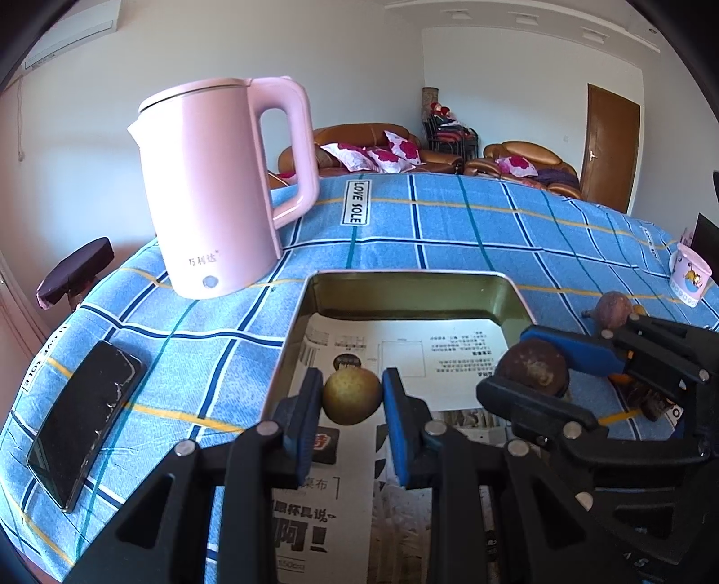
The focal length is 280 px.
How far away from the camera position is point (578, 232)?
317 millimetres

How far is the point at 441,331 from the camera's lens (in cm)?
20.3

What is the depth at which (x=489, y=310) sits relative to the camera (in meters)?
0.203

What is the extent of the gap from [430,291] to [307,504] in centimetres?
16.4

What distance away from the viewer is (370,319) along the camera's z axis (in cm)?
21.8

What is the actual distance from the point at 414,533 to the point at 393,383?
0.266 ft

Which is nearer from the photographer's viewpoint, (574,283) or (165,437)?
(165,437)

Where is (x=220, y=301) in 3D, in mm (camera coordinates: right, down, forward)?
(-131, -6, 253)

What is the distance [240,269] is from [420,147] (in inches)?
149.80

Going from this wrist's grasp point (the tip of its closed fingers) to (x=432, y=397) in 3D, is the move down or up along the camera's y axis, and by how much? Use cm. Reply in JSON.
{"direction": "down", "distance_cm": 2.2}

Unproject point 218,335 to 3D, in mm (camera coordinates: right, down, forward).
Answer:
(-110, 23, 207)

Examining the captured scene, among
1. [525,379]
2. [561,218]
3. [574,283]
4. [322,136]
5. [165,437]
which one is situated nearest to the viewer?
[525,379]

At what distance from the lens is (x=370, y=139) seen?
2.532 meters

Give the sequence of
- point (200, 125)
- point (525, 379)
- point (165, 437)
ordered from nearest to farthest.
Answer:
point (525, 379) < point (165, 437) < point (200, 125)

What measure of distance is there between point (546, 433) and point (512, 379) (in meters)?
0.032

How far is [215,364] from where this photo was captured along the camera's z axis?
0.598 ft

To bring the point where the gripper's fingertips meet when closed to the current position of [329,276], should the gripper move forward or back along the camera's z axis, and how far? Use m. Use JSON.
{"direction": "forward", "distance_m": 0.068}

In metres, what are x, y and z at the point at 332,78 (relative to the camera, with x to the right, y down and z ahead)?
(-0.201, -2.430, 2.167)

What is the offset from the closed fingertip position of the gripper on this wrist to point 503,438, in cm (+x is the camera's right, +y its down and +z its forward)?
(9.0, 4.3, 0.1)

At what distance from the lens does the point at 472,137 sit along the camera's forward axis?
123.59 inches

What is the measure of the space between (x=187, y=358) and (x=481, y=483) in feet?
0.696

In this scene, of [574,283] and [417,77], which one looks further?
[417,77]

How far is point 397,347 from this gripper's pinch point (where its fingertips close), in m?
0.073

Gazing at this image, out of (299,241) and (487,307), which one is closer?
(487,307)

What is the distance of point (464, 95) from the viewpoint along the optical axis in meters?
3.004

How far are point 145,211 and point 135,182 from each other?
0.814 feet

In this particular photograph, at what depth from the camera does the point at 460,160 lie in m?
2.963
